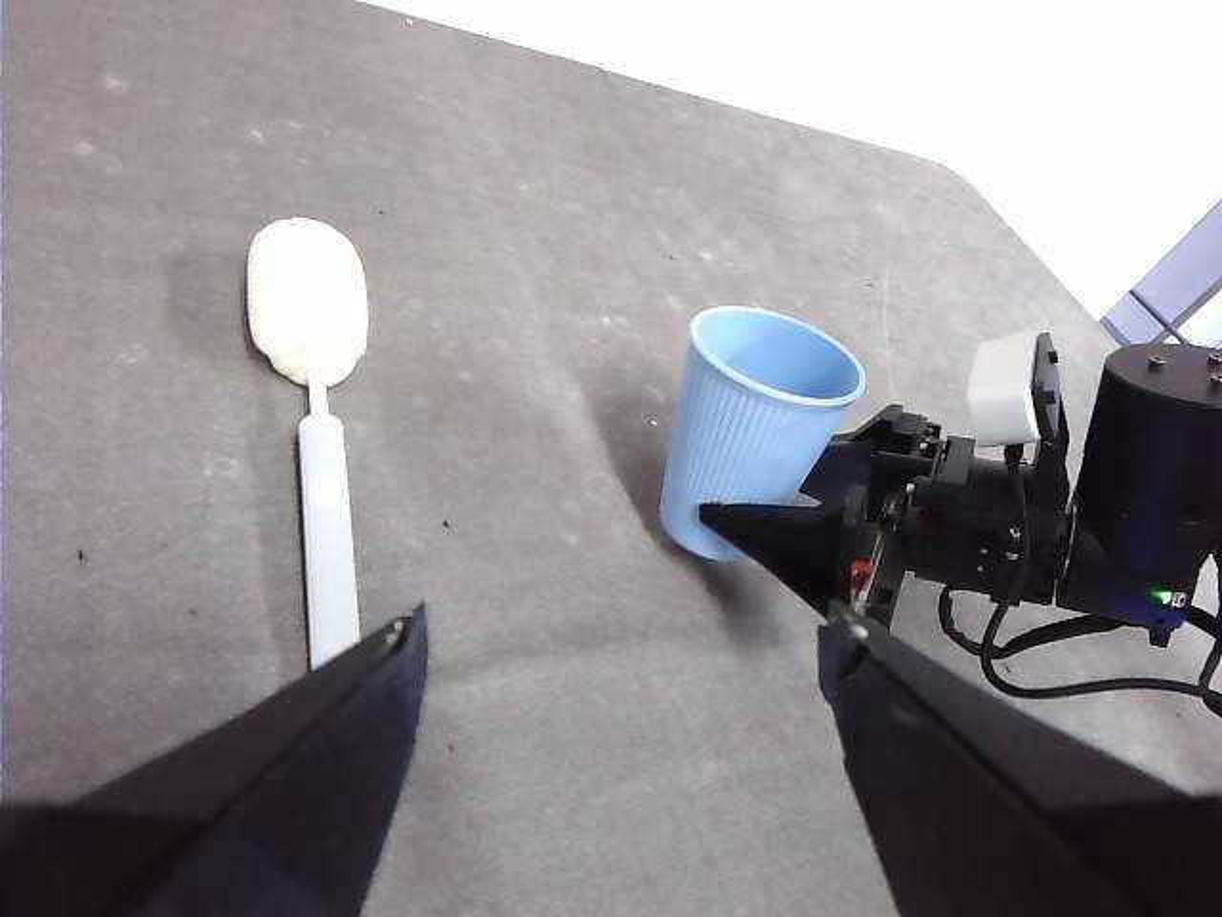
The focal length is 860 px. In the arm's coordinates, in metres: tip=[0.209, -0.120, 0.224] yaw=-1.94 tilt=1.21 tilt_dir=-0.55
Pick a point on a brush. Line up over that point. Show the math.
Brush: pixel (316, 440)
Going straight down, the gripper lands: below the picture
Offset right in the picture ≈ -0.062 m
Offset up in the picture ≈ 0.205 m
Picture right, in the arm's axes = (cos(yaw), sin(yaw)) = (cos(-1.94), sin(-1.94)) = (-0.361, -0.933)
Picture up, in the arm's axes = (-sin(yaw), cos(yaw)) = (0.933, -0.361)
Move = offset right × picture right + offset up × picture up = -0.062 × (-0.361, -0.933) + 0.205 × (0.933, -0.361) = (0.214, -0.016) m
New position = tip + move = (0.209, -0.120) + (0.214, -0.016) = (0.423, -0.136) m
Length of the move = √(0.214² + (-0.016)²) = 0.215 m
Lined up already (within 0.02 m)? 0.215 ≥ 0.02, so no
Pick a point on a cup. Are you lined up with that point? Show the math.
Cup: pixel (755, 430)
Going straight down, the gripper lands: below the picture
Offset right in the picture ≈ 0.112 m
Offset up in the picture ≈ 0.209 m
Picture right, in the arm's axes = (cos(yaw), sin(yaw)) = (cos(-1.94), sin(-1.94)) = (-0.361, -0.933)
Picture up, in the arm's axes = (-sin(yaw), cos(yaw)) = (0.933, -0.361)
Move = offset right × picture right + offset up × picture up = 0.112 × (-0.361, -0.933) + 0.209 × (0.933, -0.361) = (0.155, -0.180) m
New position = tip + move = (0.209, -0.120) + (0.155, -0.180) = (0.364, -0.300) m
Length of the move = √(0.155² + (-0.180)²) = 0.238 m
Lined up (within 0.02 m)? 0.238 ≥ 0.02, so no
